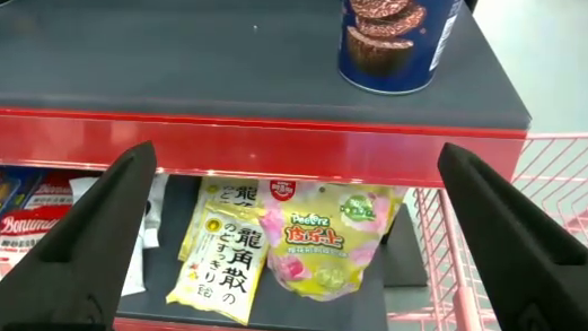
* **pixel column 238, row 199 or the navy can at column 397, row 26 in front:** the navy can at column 397, row 26
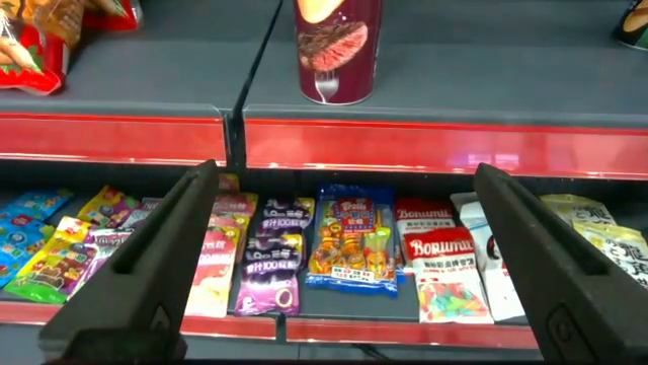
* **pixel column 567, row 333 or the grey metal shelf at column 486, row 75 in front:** pixel column 567, row 333
